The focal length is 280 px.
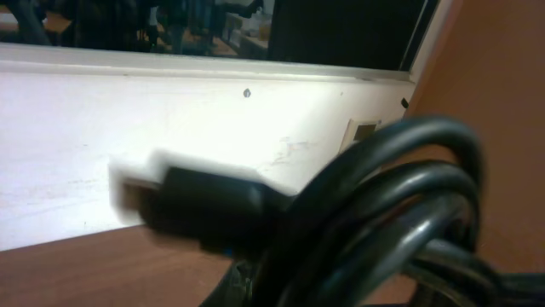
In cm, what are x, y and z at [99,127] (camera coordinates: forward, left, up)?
(51.2, 32.5, 5.0)

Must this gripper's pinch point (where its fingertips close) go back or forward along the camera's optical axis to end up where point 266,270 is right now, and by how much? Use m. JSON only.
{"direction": "back", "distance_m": 0.025}

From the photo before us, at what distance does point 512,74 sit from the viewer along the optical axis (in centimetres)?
66.8

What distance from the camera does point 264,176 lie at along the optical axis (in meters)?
0.775

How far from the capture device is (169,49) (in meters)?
0.548

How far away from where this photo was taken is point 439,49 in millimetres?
816

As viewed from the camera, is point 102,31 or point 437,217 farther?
point 102,31

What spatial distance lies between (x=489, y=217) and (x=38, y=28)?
107.6cm

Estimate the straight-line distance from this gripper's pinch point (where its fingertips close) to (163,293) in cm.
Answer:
54.0

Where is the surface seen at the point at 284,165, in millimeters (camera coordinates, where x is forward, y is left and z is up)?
(787, -33, -31)

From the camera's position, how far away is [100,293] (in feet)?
1.674

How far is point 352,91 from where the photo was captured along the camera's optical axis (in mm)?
764

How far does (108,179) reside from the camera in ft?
1.878

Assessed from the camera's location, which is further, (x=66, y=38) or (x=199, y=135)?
(x=199, y=135)

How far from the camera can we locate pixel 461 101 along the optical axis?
30.47 inches

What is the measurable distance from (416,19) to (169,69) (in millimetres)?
724

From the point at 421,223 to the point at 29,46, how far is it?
0.599m

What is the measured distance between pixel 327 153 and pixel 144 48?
556 mm

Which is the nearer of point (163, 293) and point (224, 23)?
point (163, 293)

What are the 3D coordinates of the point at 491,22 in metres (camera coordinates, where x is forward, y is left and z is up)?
(0.695, -0.556, 0.334)

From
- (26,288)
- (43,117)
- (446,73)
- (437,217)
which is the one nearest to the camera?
(437,217)

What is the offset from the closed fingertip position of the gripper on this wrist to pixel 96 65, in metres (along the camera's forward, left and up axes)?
(0.372, 0.300, 0.185)

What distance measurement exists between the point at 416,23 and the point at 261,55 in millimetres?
513

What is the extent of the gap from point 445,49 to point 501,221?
0.498 m

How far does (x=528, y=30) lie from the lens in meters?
0.636

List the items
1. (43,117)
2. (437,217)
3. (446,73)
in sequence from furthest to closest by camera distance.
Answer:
(446,73)
(43,117)
(437,217)

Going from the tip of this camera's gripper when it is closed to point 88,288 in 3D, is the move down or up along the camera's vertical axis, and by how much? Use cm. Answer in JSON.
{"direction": "down", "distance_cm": 22.0}
